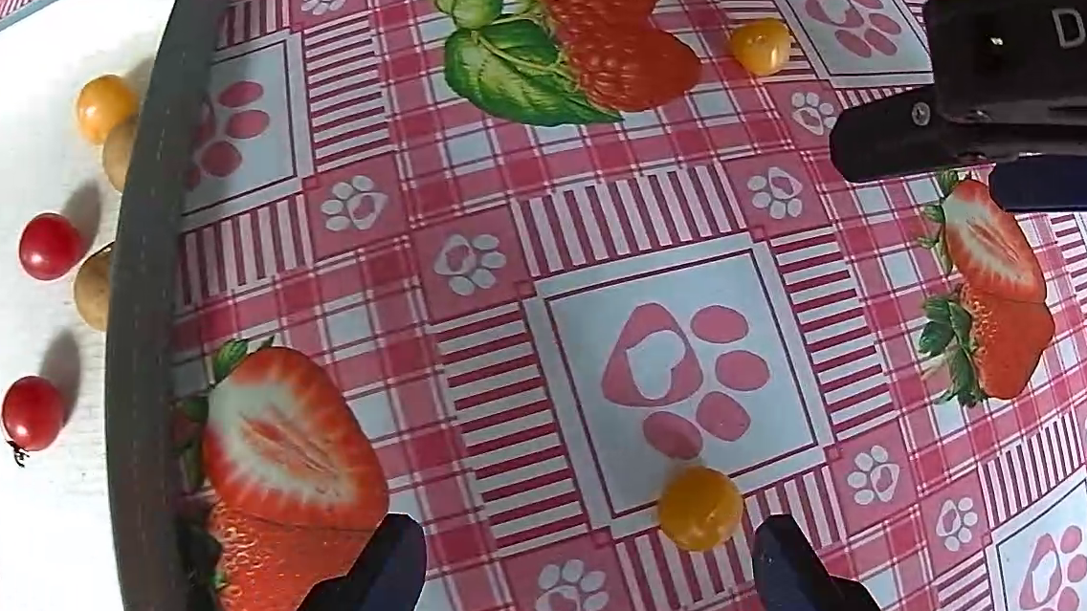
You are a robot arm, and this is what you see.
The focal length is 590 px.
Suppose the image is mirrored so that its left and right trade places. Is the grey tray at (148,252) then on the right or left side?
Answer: right
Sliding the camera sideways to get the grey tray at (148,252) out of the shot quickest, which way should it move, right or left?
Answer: right
